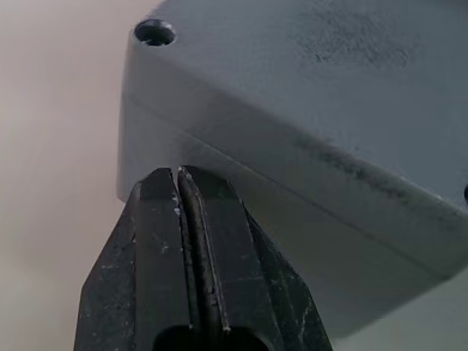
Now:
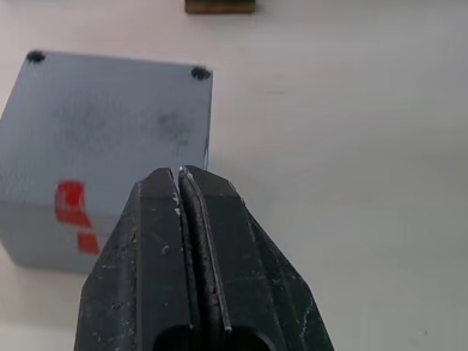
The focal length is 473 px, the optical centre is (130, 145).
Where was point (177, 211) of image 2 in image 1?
on the gripper
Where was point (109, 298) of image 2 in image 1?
on the gripper
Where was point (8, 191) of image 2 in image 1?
moved
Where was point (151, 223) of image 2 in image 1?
on the gripper
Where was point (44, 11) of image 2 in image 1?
out of view
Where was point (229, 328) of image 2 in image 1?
on the gripper
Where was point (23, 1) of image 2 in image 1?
out of view
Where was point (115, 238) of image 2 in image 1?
on the gripper
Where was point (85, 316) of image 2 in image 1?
on the gripper
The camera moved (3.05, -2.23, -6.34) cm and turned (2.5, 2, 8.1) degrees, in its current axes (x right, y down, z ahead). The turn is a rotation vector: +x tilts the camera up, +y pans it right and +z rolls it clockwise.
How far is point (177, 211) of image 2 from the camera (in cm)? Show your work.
Same point in image 1: it moves with the camera, so can't triangulate
Estimated depth ~ 7.5 cm
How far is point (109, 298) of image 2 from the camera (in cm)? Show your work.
Same point in image 1: it moves with the camera, so can't triangulate
Estimated depth ~ 6.4 cm
